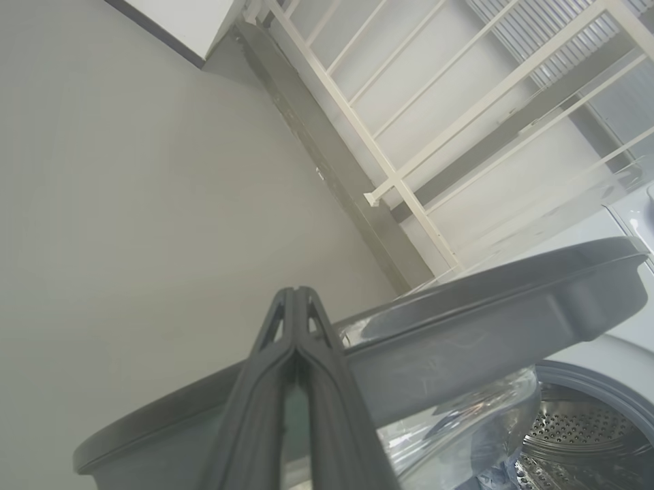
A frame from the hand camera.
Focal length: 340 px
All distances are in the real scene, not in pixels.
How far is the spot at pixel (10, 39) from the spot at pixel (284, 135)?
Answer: approximately 88.8 centimetres
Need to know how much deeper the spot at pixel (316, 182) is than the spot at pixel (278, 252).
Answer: approximately 34.7 centimetres
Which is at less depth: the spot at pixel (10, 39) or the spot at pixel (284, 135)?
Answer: the spot at pixel (10, 39)
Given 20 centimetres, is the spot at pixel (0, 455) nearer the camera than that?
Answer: no
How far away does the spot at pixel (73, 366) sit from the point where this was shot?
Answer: approximately 51.3 centimetres
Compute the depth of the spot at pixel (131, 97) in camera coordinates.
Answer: approximately 92.6 centimetres
